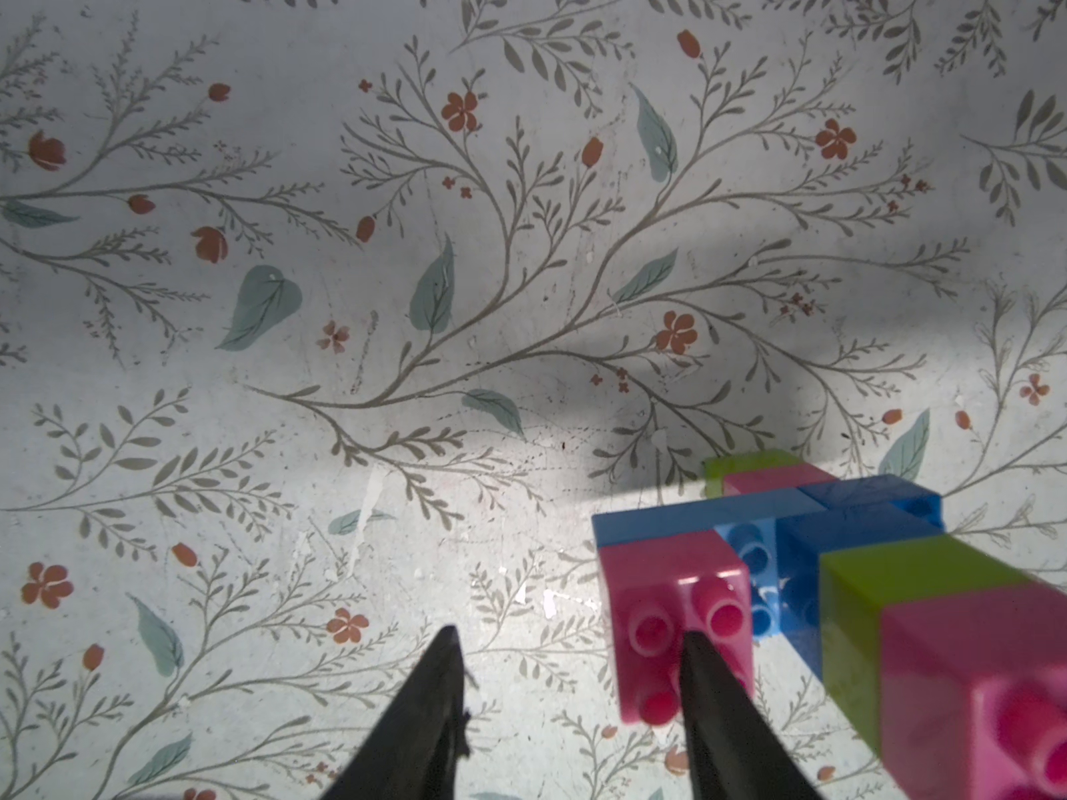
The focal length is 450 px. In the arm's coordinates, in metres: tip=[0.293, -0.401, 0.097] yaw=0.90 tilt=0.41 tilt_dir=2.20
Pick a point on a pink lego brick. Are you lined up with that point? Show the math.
Pink lego brick: pixel (676, 581)
Going straight down, the gripper lands at: (561, 524)
Error right in the image ~ 0.020 m
Error up in the image ~ 0.013 m (measured parallel to the ground, though from here the point appears below the landing spot)
Image right, in the arm's axes = (cos(yaw), sin(yaw)) = (cos(0.90), sin(0.90)) = (0.622, 0.783)
Image up, in the arm's axes = (-sin(yaw), cos(yaw)) = (-0.783, 0.622)
Move = error right * image right + error up * image up = 0.020 * (0.622, 0.783) + 0.013 * (-0.783, 0.622) = (0.002, 0.024) m
New position = tip + move = (0.293, -0.401) + (0.002, 0.024) = (0.295, -0.377) m
Distance to move = sqrt(0.002**2 + 0.024**2) = 0.024 m
Lined up (within 0.02 m)? 0.024 >= 0.02, so no
